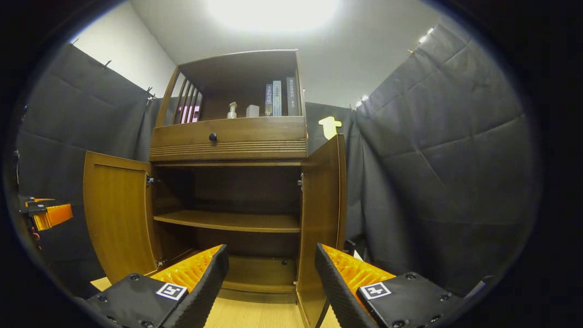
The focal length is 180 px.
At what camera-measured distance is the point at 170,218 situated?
47.5 centimetres

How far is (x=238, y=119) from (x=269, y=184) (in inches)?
19.66

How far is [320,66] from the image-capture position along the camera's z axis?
1635 millimetres

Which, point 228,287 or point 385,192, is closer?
point 228,287

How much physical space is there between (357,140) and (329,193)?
125.7 cm

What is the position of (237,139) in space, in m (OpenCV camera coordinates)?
(-0.158, -0.084, 0.490)

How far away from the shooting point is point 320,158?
307mm

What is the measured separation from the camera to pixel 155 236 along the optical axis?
0.46 m

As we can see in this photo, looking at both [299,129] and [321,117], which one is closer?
[299,129]

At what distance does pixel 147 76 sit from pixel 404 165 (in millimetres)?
3055

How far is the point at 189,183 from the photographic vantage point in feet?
2.55

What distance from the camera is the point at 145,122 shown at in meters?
1.07

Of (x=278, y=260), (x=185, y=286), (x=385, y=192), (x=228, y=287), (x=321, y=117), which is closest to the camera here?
(x=185, y=286)

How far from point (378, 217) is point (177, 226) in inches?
44.47

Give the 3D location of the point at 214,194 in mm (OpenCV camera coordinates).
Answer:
(-411, 187, 863)

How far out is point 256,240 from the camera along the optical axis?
0.85 metres

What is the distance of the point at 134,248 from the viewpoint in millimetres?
338

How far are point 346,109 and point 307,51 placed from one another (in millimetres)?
925

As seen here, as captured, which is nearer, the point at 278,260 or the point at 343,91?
the point at 278,260

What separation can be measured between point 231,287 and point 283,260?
0.34 meters

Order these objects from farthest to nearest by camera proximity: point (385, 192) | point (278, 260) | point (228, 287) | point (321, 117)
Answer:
point (321, 117) → point (385, 192) → point (278, 260) → point (228, 287)

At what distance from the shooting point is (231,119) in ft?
1.66

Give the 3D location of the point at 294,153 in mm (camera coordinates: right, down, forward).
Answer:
(8, -32, 485)
